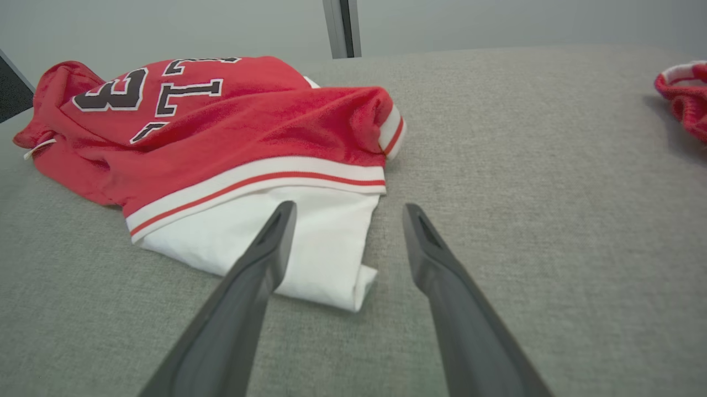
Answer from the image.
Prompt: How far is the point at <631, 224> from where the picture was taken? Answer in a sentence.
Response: The point at <631, 224> has a depth from the camera of 13.0 centimeters.

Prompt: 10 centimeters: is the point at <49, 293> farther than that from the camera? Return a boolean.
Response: True

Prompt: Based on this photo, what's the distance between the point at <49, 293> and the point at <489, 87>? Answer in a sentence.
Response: Going straight from the point at <49, 293> to the point at <489, 87> covers 34.2 centimeters.

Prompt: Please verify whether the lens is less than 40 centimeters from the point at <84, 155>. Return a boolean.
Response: True

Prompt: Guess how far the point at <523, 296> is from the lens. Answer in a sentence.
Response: The point at <523, 296> has a depth from the camera of 11.5 centimeters.

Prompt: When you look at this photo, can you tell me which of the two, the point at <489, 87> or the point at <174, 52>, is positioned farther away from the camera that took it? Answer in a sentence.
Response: From the camera's viewpoint, the farther of the point at <489, 87> and the point at <174, 52> is the point at <174, 52>.

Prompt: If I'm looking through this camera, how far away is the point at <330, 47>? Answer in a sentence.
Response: From the lens, the point at <330, 47> is about 63.3 centimeters away.

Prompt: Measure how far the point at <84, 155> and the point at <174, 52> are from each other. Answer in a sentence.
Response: The distance of the point at <84, 155> from the point at <174, 52> is about 60.9 centimeters.

